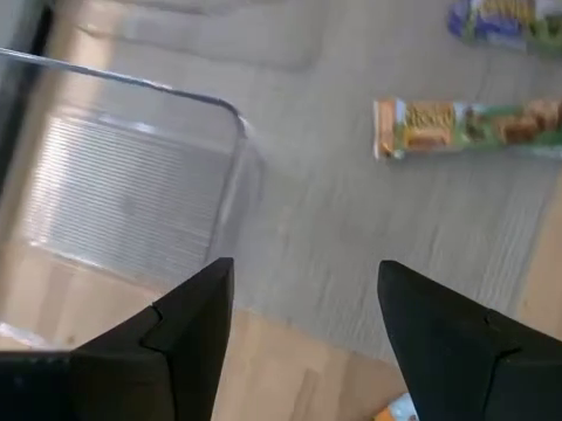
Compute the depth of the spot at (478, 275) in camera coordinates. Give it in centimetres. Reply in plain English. The depth is 26.1 cm.
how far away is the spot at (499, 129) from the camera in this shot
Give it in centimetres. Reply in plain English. 24.7 cm, roughly.
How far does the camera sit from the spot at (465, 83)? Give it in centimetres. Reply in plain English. Maybe 27.1 cm.
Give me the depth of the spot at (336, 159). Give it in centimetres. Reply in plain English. About 28.5 cm from the camera.
